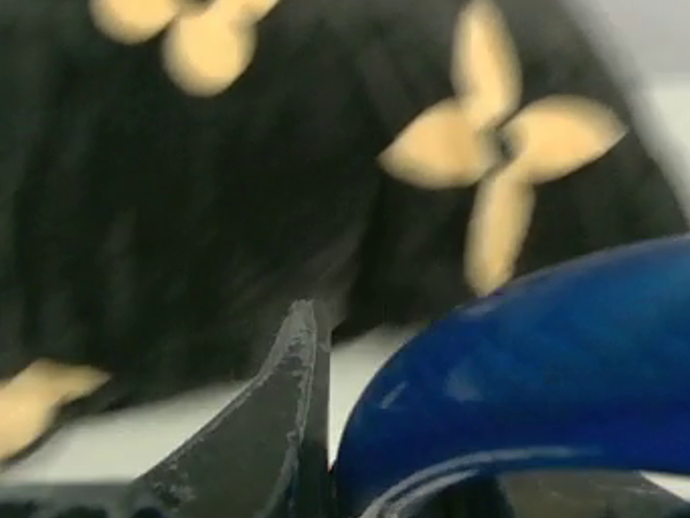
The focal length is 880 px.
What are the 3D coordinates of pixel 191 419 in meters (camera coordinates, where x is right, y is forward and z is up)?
(-0.088, 0.519, -0.092)

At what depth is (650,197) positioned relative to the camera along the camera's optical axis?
547 mm

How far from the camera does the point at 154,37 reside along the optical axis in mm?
440

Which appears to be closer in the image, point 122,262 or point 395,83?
point 122,262

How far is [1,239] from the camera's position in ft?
1.33

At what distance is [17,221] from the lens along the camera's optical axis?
407mm

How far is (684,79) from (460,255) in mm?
513

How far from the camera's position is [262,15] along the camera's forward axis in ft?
1.52

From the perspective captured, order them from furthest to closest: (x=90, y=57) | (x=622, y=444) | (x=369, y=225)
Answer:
1. (x=369, y=225)
2. (x=90, y=57)
3. (x=622, y=444)

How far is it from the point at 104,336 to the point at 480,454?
1.328ft

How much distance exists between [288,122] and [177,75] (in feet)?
0.20

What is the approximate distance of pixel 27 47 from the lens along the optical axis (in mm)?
419

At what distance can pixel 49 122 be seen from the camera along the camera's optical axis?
413 mm

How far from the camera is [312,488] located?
76 mm

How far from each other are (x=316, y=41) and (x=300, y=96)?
3.4 centimetres

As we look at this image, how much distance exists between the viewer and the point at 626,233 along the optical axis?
548mm

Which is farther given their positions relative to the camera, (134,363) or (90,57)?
(134,363)

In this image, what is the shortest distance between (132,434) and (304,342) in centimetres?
40.9

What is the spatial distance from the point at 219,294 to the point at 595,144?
0.813 ft

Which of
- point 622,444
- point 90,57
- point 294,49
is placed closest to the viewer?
point 622,444

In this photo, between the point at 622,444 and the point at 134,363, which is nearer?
the point at 622,444

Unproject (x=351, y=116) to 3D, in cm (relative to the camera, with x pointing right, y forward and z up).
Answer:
(0.4, 47.1, 7.8)

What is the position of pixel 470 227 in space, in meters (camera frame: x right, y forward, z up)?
(0.075, 0.515, 0.019)
